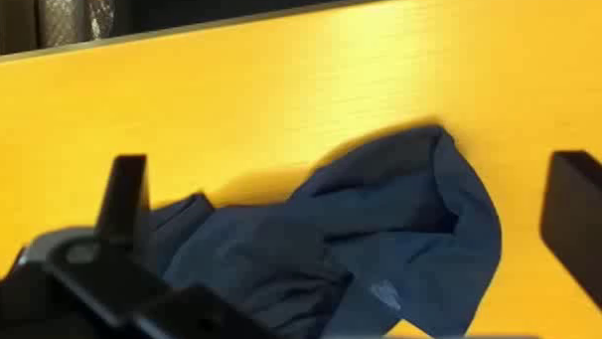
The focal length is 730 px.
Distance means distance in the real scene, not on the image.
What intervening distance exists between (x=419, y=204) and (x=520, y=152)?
10.1 cm

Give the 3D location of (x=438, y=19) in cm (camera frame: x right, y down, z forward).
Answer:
(11.4, -12.6, 61.6)

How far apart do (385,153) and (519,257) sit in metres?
0.169

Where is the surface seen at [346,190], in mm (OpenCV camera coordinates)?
(39, 18, 656)

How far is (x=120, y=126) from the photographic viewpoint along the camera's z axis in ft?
2.101

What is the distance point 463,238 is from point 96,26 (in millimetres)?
661

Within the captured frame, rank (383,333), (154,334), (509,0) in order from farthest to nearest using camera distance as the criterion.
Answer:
(383,333)
(509,0)
(154,334)

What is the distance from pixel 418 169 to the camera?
0.656 m

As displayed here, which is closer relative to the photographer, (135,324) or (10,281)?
(135,324)

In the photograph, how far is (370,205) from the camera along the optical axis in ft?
2.140

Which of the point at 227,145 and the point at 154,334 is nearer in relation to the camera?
the point at 154,334

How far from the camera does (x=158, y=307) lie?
9.5 cm

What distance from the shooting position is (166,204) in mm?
674

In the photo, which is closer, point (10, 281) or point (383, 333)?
point (10, 281)

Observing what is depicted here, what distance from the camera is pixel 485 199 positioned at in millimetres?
614

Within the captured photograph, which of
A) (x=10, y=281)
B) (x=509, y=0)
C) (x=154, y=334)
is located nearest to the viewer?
(x=154, y=334)

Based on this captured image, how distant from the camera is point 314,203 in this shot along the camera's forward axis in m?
0.653

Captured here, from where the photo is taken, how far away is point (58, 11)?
3.371 ft

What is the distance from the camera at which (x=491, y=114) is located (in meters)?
0.652

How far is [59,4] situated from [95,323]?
100.9cm

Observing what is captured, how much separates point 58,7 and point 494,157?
2.209 ft

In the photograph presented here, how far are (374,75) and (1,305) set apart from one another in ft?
1.789

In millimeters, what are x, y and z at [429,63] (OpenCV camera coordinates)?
(108, -91, 631)
